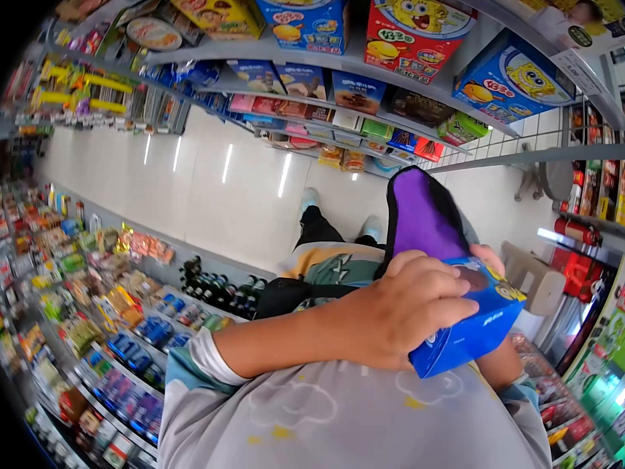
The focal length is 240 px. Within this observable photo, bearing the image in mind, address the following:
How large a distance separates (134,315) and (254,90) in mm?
1190

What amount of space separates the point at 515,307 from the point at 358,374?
17.3 centimetres

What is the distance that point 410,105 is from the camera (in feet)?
1.209

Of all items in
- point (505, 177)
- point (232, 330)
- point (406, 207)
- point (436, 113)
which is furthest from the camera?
point (505, 177)

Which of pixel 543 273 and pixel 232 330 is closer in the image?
pixel 232 330

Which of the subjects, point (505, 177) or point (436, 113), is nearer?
point (436, 113)

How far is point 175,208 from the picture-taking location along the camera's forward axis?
1.684 m

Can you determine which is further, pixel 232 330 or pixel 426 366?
pixel 232 330

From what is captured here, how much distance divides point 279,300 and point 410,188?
0.301 m

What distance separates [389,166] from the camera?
3.741 feet

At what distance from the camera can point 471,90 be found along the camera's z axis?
202 millimetres

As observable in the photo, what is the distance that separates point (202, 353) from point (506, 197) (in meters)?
2.015

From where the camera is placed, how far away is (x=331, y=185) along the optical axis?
133.4 cm

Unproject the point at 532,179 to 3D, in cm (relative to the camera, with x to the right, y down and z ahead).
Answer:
(155.3, -40.8, 113.4)

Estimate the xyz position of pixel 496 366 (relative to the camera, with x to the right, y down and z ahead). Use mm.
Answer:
(264, 199, 235)

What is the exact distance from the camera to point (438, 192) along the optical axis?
242mm

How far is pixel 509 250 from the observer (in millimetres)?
1397

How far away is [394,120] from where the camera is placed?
0.451m

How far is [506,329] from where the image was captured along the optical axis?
0.560ft

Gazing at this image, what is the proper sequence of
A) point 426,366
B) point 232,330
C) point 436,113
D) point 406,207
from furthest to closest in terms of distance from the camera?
1. point 436,113
2. point 232,330
3. point 406,207
4. point 426,366

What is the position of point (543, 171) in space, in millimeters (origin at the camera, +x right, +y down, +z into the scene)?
(1347, -388, 875)

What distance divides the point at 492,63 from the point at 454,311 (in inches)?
9.31

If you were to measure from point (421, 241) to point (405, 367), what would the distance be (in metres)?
0.133
